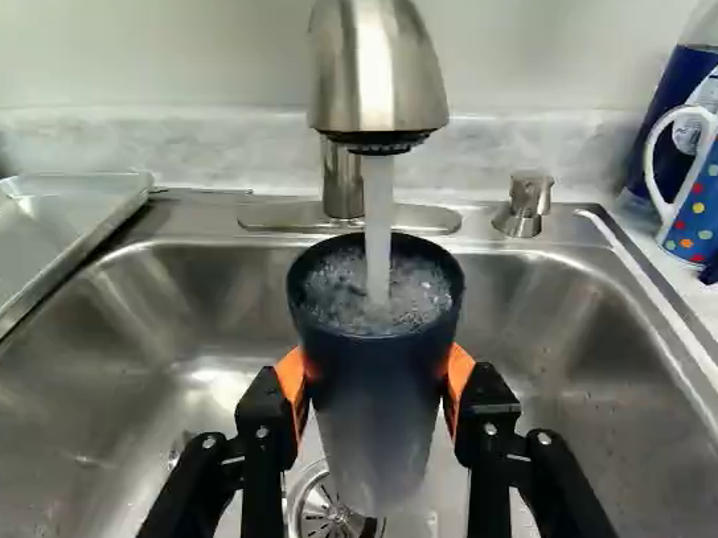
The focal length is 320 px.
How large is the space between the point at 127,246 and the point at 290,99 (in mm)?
254

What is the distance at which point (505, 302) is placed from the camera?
352 millimetres

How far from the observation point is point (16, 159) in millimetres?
456

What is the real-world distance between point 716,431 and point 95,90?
695 mm

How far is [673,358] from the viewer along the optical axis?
22.4cm

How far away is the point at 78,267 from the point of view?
1.086 ft

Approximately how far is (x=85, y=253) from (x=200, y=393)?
22.0cm

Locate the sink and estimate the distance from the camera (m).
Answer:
[607, 348], 0.281 m

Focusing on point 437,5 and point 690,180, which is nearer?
point 690,180

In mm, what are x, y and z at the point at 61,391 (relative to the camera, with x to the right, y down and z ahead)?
(-286, 119, 302)

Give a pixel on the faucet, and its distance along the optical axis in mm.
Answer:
[374,65], 107 mm

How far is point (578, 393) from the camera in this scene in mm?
313

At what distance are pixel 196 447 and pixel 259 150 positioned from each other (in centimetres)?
38.2

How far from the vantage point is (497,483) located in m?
0.096

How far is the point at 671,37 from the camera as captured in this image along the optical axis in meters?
0.330

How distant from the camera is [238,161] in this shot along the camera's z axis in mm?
434

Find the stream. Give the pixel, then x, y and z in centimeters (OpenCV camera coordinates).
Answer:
(377, 224), at (0.8, -1.8, 13.3)

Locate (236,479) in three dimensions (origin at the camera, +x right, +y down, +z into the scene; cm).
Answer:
(-4.5, 7.6, 11.0)

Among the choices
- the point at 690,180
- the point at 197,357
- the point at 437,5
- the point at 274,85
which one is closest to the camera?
the point at 690,180

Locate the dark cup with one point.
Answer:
(381,422)

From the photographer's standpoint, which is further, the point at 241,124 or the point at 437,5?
the point at 241,124
